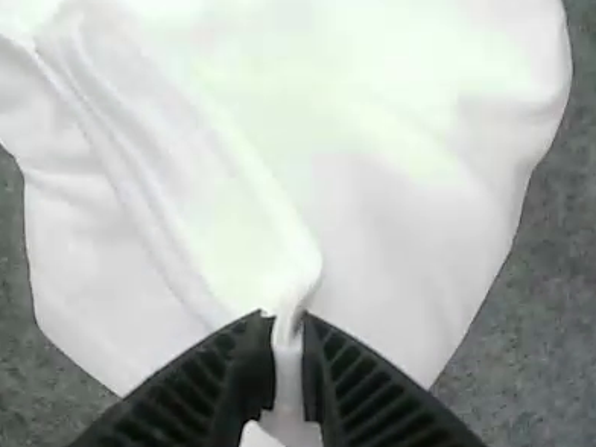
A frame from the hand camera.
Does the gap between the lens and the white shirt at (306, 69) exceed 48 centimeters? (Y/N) N.
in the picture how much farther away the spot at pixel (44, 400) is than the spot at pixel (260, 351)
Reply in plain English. With the spot at pixel (260, 351) set to zero depth, the spot at pixel (44, 400) sits at 12.0 centimeters.
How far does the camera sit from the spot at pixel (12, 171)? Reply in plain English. From the look of it, the spot at pixel (12, 171) is 21.6 centimeters from the camera.
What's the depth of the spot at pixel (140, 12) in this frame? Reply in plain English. The spot at pixel (140, 12) is at a depth of 19.3 centimeters.
